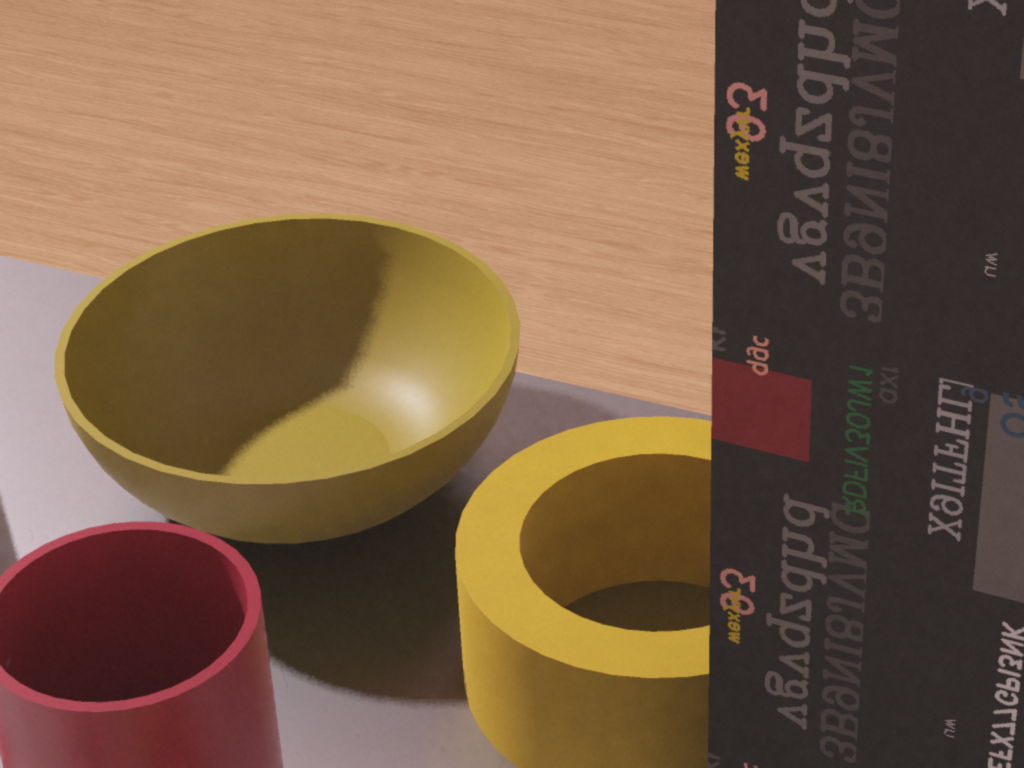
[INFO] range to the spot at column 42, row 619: 23.4 in
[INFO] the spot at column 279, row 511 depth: 28.1 in
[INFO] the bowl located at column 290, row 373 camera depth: 32.4 in
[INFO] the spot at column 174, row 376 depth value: 31.8 in
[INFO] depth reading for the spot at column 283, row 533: 28.6 in
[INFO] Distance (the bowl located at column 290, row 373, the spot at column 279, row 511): 4.5 in
